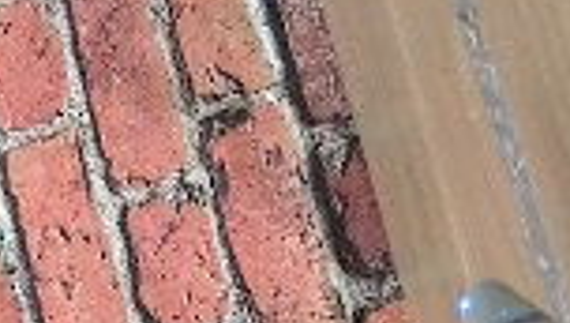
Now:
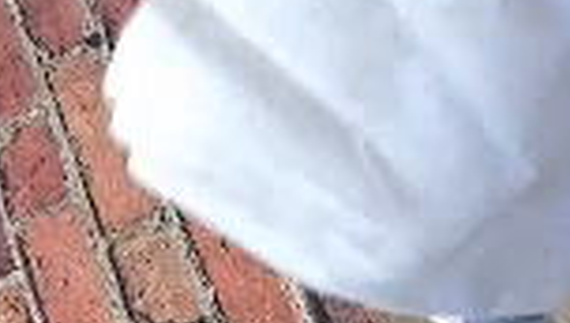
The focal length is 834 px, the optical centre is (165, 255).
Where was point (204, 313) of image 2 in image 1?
out of view
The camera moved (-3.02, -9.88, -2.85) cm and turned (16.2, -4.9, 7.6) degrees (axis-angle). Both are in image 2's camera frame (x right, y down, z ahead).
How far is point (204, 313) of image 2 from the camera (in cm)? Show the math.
Same point in image 1: out of view, so can't triangulate
Depth by eye ~ 68.4 cm
